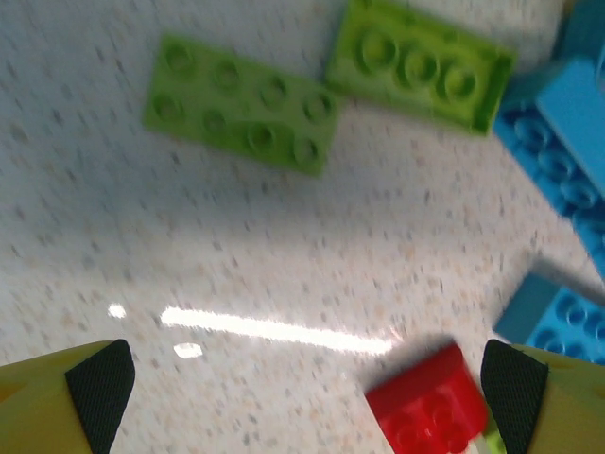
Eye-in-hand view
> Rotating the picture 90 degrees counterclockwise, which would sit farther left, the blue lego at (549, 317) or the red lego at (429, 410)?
the blue lego
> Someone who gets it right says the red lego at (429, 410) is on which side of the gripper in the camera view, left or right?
right
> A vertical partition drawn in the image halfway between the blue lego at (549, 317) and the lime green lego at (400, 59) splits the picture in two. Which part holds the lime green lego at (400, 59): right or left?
left
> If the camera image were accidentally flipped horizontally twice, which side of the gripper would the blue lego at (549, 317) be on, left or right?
right
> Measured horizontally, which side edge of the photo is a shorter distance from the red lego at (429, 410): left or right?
right
